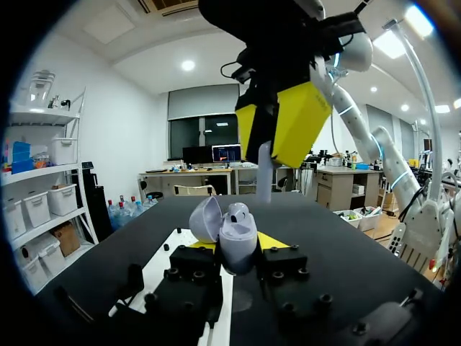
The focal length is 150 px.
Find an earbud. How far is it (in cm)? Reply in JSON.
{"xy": [238, 212], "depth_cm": 10.0}
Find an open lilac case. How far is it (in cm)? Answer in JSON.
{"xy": [235, 230], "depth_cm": 9.1}
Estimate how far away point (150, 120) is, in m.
2.576
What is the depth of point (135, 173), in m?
2.166
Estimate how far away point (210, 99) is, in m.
2.848
